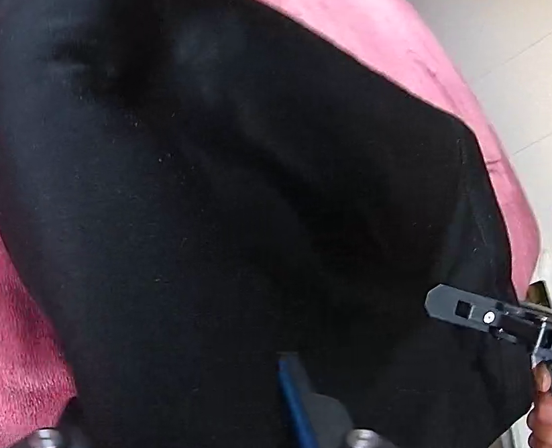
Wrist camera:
In the comparison between the spot at pixel column 174, row 422 and the spot at pixel column 392, row 22, the closer to the camera is the spot at pixel column 174, row 422.
The distance between the lens and the spot at pixel column 90, row 282 is 87 mm.
The spot at pixel column 42, row 7 has a depth from the camera of 105 mm.
The spot at pixel column 96, row 304 appears at a camera distance of 85 mm.
The distance from the camera to the spot at pixel column 441, row 97 is 733 mm.
From where the picture was taken, the spot at pixel column 88, row 53 is about 113 mm away.
The segment joining the spot at pixel column 174, row 422 and the spot at pixel column 88, row 53 has a length of 110 mm.
